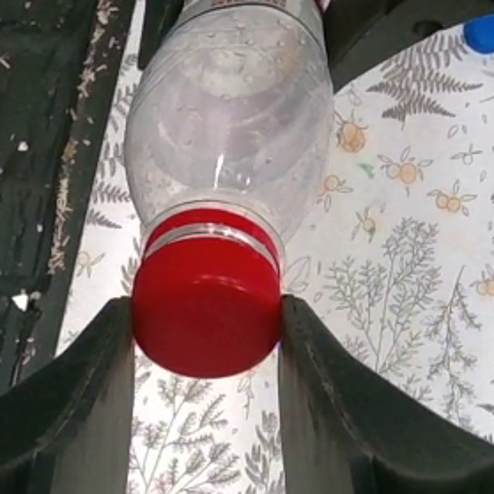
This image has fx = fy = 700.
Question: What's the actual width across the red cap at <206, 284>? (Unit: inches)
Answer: Probably around 1.2 inches.

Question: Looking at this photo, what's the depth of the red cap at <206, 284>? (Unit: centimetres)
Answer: It's 13.6 centimetres away.

